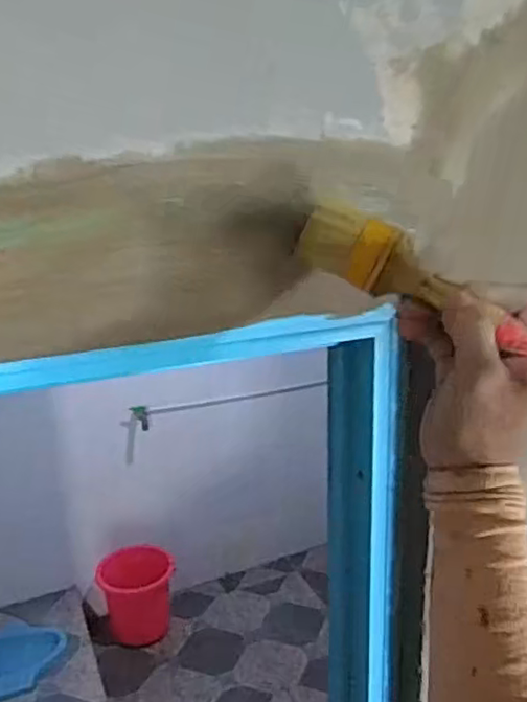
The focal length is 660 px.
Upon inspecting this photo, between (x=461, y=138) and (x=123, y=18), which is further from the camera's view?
(x=461, y=138)

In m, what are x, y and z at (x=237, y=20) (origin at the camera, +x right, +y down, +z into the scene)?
(-0.018, -0.230, 0.461)

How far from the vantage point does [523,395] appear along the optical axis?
376 mm

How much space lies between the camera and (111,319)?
48.2 cm

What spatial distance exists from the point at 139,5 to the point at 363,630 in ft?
1.933

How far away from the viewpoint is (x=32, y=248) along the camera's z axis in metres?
0.429

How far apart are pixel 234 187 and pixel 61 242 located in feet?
0.408

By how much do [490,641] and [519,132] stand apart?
0.394 metres

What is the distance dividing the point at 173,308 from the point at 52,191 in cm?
12.1

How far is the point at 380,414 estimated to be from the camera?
0.597 m

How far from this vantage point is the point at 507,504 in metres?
0.373

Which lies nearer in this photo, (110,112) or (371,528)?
(110,112)

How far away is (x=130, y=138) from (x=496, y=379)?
0.290 m

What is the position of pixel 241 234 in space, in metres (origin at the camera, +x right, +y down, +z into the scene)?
(-0.017, -0.085, 0.485)

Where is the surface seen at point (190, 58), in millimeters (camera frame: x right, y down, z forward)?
(-51, -204, 462)

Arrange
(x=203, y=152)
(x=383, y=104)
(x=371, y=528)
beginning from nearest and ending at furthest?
(x=203, y=152) < (x=383, y=104) < (x=371, y=528)

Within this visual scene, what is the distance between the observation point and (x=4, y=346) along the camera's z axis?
46.9cm

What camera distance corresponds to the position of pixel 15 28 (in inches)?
16.44

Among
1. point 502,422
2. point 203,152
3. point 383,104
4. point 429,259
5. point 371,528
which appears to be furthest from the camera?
point 371,528

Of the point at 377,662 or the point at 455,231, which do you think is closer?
the point at 455,231

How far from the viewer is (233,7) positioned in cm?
46.0

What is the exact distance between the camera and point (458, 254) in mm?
542

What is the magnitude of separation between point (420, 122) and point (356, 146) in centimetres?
5.9
